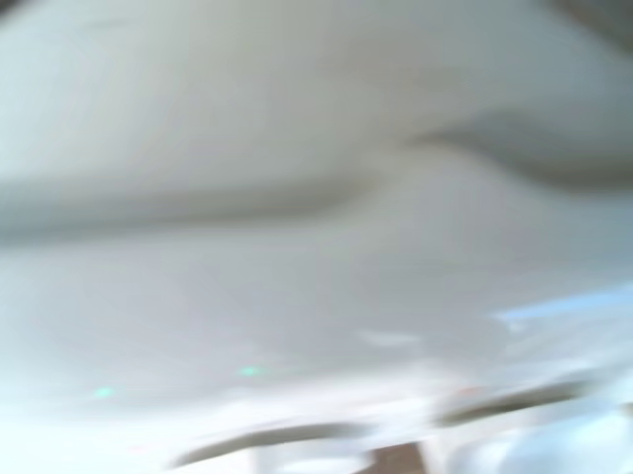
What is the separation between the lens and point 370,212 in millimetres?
97

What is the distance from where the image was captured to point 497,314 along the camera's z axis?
10.0cm

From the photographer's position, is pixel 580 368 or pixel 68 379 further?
pixel 580 368

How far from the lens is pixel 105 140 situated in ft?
0.303

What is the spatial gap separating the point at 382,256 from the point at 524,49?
4.7 cm

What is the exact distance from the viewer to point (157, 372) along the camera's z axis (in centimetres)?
8.9

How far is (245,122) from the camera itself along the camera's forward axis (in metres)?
0.097

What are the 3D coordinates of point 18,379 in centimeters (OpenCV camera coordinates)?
(-4.2, 2.0, 8.5)

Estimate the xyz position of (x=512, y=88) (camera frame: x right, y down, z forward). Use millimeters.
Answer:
(35, -27, 107)

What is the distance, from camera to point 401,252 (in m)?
0.097

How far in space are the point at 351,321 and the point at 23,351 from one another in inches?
1.89

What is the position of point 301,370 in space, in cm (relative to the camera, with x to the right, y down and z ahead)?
(-0.2, 2.1, 9.4)

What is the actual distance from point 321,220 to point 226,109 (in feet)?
0.078

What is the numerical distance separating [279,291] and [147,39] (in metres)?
0.045

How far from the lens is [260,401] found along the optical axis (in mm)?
96

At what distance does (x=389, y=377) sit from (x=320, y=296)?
0.019 meters

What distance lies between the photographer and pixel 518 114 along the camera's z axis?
107mm

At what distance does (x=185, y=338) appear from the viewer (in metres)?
0.090
